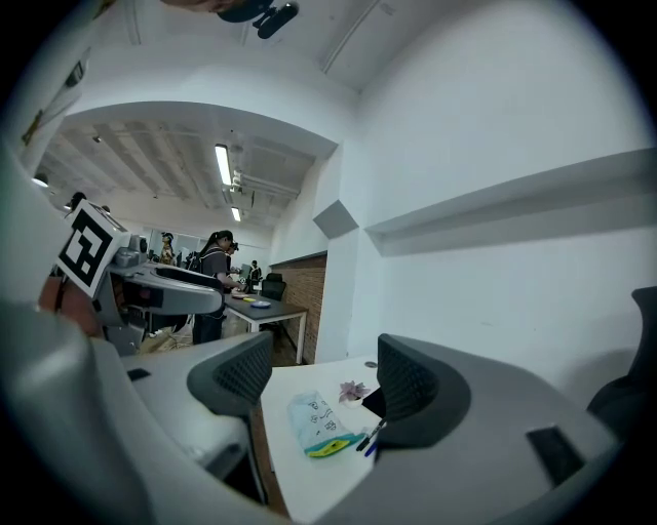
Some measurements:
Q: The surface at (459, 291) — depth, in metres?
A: 0.494 metres
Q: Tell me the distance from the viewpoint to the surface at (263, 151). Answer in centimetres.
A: 219.6 centimetres
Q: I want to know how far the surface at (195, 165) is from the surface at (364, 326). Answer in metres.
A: 4.428 metres
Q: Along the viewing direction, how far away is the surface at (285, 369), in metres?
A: 0.547 metres
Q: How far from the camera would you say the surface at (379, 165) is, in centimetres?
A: 81.5 centimetres
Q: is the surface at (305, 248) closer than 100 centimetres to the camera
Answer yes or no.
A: no
